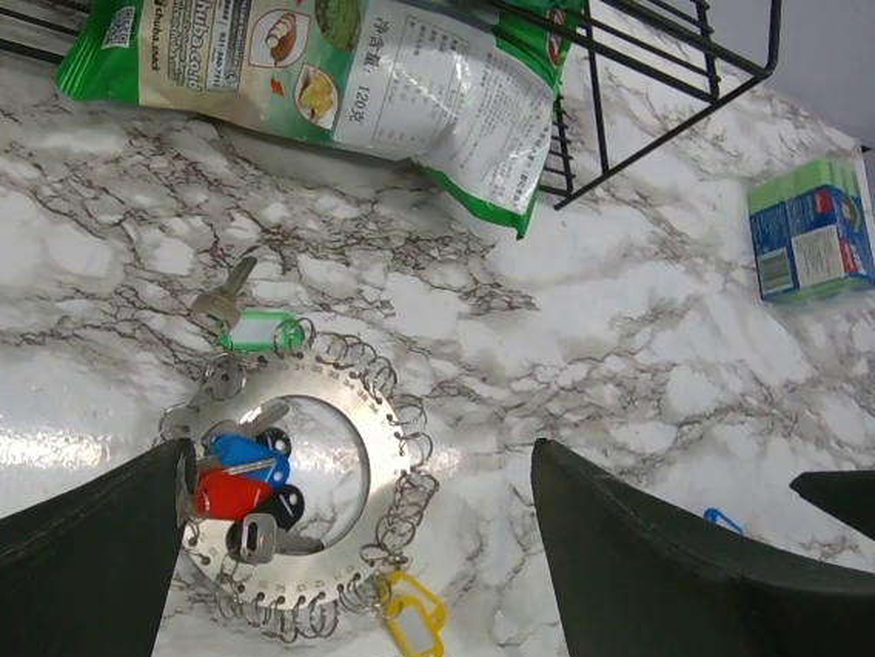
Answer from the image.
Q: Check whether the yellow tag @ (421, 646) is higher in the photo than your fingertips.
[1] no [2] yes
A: 1
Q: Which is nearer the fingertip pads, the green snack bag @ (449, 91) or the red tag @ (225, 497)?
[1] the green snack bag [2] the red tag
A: 2
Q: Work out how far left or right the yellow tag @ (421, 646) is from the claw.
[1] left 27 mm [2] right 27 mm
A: 2
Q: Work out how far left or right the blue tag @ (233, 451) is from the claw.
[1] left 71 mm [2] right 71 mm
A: 1
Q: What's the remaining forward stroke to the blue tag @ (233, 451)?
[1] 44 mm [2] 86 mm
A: 2
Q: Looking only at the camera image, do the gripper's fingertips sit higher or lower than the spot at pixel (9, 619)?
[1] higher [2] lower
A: 1
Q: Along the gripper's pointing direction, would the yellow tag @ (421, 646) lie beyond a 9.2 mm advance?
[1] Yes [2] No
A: 1
